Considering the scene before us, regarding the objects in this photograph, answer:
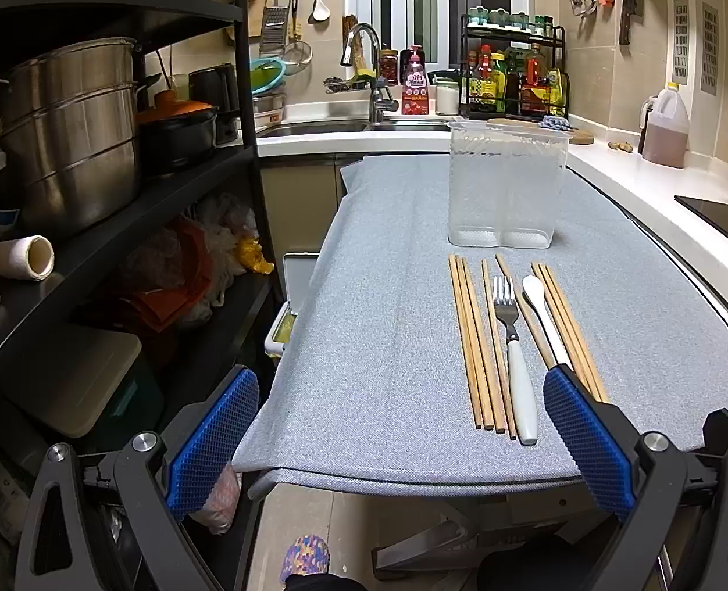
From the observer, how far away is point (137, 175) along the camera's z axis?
21.17 inches

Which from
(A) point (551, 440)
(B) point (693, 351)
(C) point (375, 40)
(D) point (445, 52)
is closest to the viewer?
(A) point (551, 440)

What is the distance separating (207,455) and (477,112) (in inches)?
52.21

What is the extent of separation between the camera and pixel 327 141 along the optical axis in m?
0.851

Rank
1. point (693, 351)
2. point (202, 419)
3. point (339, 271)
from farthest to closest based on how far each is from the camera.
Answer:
point (339, 271)
point (693, 351)
point (202, 419)

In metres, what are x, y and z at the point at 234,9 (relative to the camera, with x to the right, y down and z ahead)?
(-0.327, -0.645, 0.589)

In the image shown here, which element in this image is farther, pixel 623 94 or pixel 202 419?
pixel 623 94

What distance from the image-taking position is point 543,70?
102.2 cm

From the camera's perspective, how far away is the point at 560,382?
0.097 meters

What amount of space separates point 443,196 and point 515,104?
0.848 meters

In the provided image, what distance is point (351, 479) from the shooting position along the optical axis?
0.676 ft

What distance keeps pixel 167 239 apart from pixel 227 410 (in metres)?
0.728

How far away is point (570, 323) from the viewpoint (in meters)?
0.302

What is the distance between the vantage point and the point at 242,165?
816 mm

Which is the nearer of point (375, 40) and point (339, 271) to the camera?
point (339, 271)

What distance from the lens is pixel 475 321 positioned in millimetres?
321

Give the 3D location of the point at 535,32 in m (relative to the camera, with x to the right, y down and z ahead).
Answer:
(0.611, -0.970, 0.942)

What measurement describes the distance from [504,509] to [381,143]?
839 millimetres

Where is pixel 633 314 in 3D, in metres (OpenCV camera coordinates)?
(0.283, 0.027, 0.301)

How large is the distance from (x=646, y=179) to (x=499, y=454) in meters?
0.687

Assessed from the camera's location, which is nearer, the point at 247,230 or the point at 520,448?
the point at 520,448

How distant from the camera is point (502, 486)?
191 millimetres

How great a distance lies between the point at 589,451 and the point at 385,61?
1463mm
